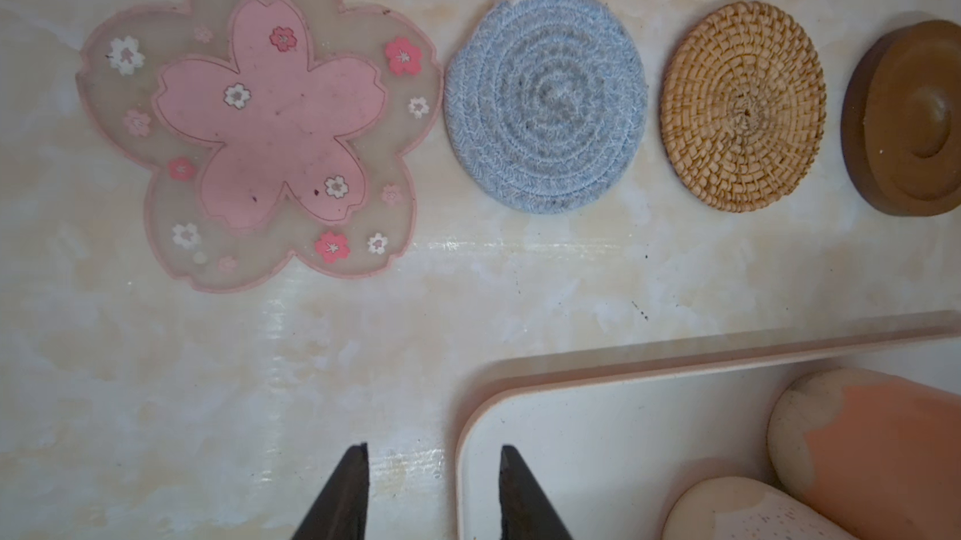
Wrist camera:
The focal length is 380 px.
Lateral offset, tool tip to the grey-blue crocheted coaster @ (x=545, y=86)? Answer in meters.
Right by 0.056 m.
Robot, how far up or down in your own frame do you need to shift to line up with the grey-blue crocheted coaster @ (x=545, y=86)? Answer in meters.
Up by 0.068 m.
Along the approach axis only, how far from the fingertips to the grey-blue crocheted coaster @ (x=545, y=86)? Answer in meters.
Roughly 0.144 m.
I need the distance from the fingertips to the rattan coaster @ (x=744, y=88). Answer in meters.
Roughly 0.249 m.
